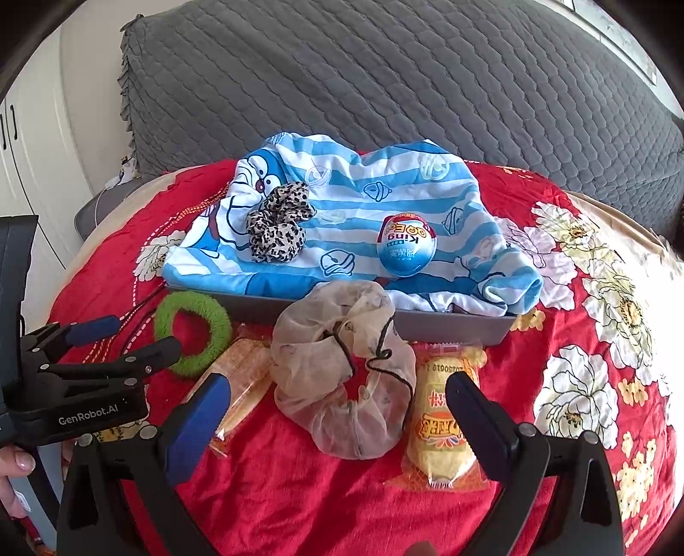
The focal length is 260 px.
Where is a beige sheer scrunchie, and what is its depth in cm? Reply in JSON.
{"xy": [308, 355], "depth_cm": 13.6}
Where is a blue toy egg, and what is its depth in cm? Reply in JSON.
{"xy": [406, 248], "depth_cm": 20.5}
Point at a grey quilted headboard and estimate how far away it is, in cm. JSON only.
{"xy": [385, 86], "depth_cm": 41.2}
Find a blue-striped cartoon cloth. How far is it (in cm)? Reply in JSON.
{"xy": [364, 201], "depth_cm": 32.6}
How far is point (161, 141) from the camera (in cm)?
50.5
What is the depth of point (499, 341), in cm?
17.6
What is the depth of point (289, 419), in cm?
15.9
